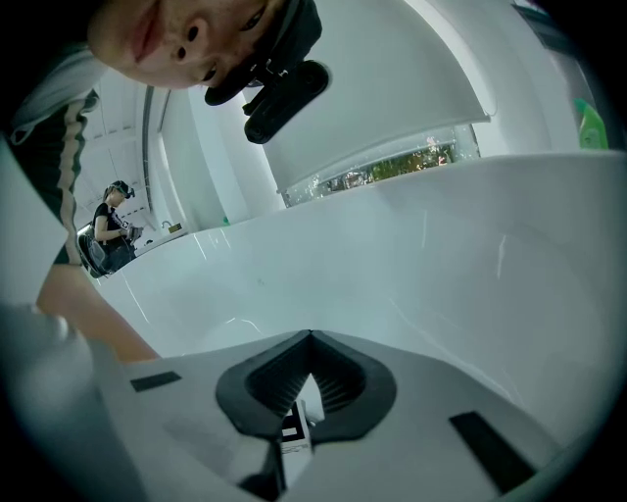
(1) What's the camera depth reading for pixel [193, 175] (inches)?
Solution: 39.4 inches
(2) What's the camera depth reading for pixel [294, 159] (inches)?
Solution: 20.5 inches
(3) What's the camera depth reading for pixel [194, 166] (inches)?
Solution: 36.9 inches
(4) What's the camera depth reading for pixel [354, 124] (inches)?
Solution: 14.0 inches
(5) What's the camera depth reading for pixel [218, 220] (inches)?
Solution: 41.8 inches
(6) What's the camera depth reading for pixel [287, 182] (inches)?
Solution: 23.2 inches
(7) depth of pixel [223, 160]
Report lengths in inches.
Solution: 19.0 inches
